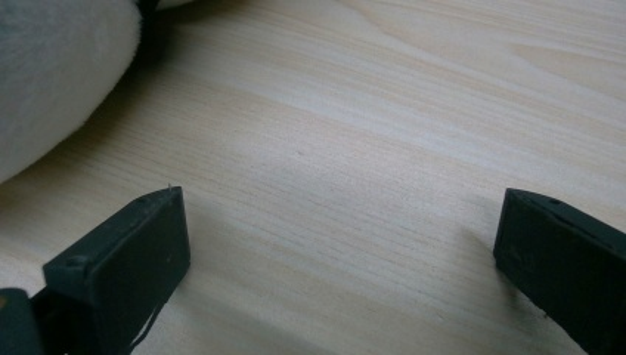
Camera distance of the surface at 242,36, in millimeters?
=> roughly 140 mm
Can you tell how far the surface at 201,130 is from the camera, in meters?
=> roughly 0.118 m
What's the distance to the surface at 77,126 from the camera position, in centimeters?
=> roughly 10.7 cm
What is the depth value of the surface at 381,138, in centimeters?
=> roughly 11.7 cm
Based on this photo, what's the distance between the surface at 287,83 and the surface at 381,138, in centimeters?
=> roughly 4.4 cm
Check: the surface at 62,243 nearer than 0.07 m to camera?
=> nope
